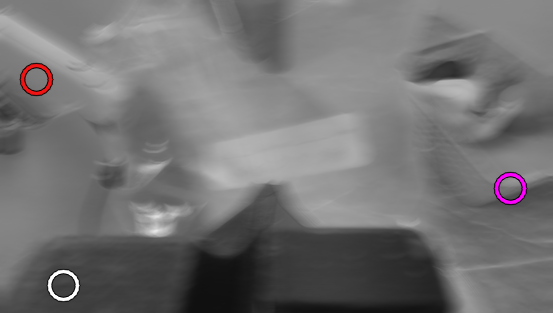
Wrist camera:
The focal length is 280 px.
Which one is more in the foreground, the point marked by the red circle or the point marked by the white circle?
The point marked by the white circle.
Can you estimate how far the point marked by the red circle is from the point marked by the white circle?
0.455 m.
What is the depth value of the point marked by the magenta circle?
0.354 m.
